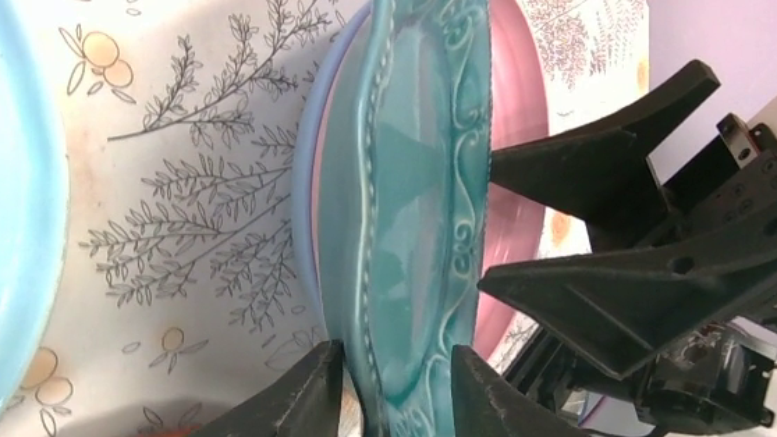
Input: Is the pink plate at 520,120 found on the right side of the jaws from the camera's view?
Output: yes
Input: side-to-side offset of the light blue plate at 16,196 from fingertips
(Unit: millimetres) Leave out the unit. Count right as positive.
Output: -91
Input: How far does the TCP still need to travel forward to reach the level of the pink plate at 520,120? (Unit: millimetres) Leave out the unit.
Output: 186
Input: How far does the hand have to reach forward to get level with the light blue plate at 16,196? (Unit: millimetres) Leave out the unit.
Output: 18
